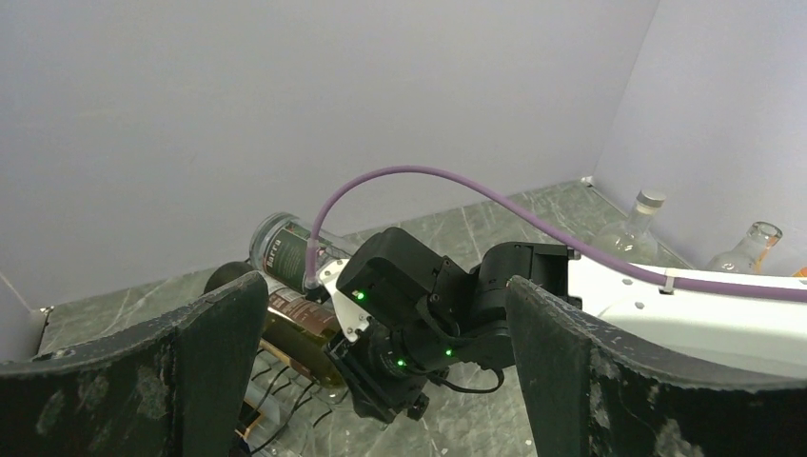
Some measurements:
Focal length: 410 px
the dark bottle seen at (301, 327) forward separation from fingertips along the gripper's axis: 123 millimeters
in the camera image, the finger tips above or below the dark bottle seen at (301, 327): above
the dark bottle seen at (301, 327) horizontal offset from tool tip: left: 108 millimeters
